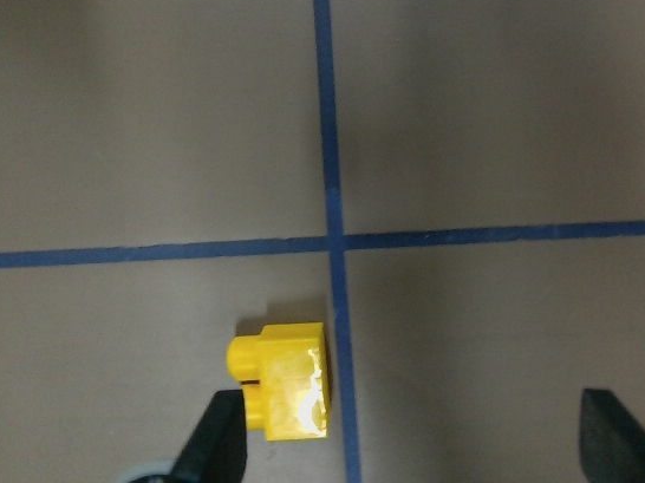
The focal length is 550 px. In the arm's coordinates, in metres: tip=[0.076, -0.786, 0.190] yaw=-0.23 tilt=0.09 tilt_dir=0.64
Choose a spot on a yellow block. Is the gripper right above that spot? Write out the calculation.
Yellow block: pixel (278, 364)
Going straight down, the gripper lands at: (377, 278)
Gap right in the image ≈ -0.062 m
Gap up in the image ≈ -0.044 m
Image right, in the arm's axes = (cos(yaw), sin(yaw)) = (cos(-0.23), sin(-0.23)) = (0.974, -0.228)
Image up, in the arm's axes = (-sin(yaw), cos(yaw)) = (0.228, 0.974)
Move = gap right · image right + gap up · image up = -0.062 · (0.974, -0.228) + (-0.044) · (0.228, 0.974) = (-0.070, -0.029) m
Goal = tip + move = (0.076, -0.786) + (-0.070, -0.029) = (0.006, -0.815) m
Distance to move = √((-0.070)² + (-0.029)²) = 0.076 m
Lined up (within 0.02 m)? 0.076 ≥ 0.02, so no
